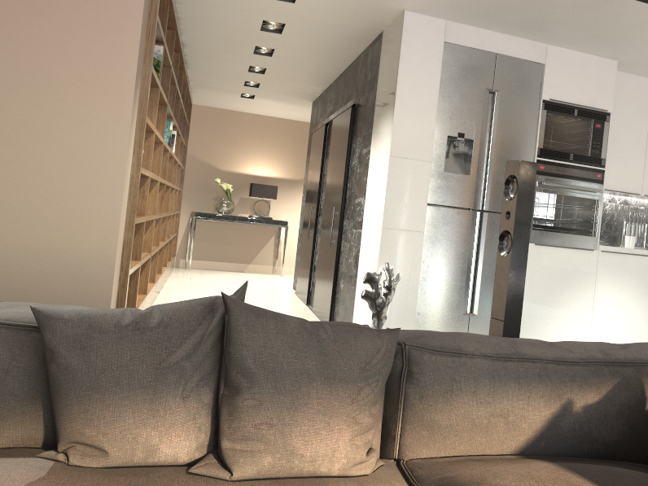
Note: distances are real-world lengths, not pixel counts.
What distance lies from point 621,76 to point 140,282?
444 cm

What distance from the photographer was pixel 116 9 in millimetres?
3998

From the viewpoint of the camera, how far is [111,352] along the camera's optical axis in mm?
1613

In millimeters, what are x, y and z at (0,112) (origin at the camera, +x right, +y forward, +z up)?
(-1691, 3946, 689)

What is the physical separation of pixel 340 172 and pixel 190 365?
510 cm

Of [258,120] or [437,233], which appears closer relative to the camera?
[437,233]

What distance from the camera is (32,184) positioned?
13.1 ft

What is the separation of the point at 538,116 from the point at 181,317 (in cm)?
433

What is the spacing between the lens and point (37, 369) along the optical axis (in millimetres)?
1742

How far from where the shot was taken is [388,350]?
1796 millimetres

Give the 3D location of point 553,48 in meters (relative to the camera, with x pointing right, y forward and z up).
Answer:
(1.78, 5.34, 1.50)

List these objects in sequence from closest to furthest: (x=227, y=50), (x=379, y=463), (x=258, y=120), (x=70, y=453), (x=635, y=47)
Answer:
(x=70, y=453), (x=379, y=463), (x=635, y=47), (x=227, y=50), (x=258, y=120)

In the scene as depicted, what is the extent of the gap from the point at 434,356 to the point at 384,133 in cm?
345

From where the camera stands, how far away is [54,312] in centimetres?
166

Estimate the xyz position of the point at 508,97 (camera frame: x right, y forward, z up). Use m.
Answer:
(1.38, 5.24, 1.10)

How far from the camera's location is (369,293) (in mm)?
2564

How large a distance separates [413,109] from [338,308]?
2049mm

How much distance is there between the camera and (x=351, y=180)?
628 centimetres

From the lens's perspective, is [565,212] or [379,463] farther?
[565,212]

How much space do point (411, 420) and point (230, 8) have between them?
4353mm

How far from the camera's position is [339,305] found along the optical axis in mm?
6268

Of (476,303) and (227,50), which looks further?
(227,50)

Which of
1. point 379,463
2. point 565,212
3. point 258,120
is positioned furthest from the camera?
point 258,120
